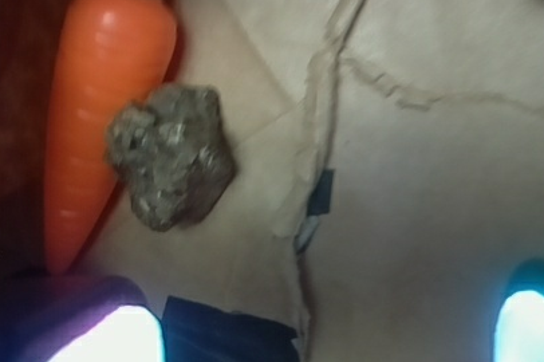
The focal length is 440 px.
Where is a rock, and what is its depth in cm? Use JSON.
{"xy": [169, 148], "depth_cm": 11.5}
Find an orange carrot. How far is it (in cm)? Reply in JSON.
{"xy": [118, 38], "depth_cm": 11.6}
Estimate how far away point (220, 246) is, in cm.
13.8
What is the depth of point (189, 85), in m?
0.137
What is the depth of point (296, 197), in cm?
13.0
